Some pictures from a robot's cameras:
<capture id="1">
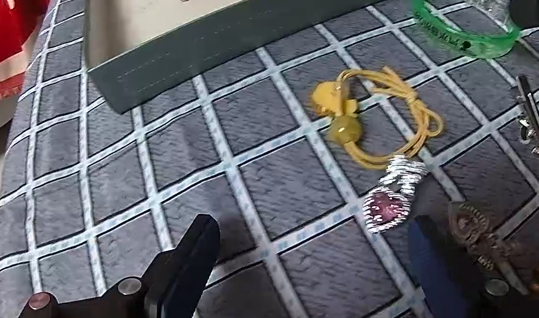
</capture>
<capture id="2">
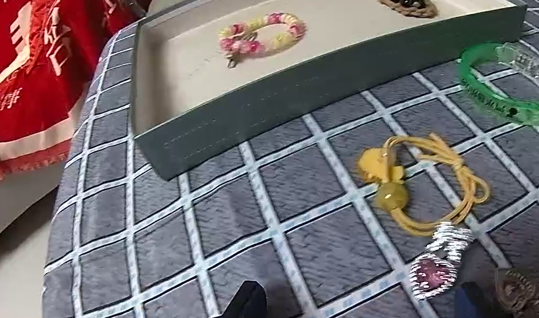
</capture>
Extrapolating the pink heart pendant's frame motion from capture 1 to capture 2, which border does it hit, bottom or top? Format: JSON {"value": "bottom"}
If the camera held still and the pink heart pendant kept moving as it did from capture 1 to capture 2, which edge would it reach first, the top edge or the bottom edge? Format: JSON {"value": "the bottom edge"}
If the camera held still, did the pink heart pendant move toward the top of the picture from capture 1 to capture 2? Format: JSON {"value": "no"}
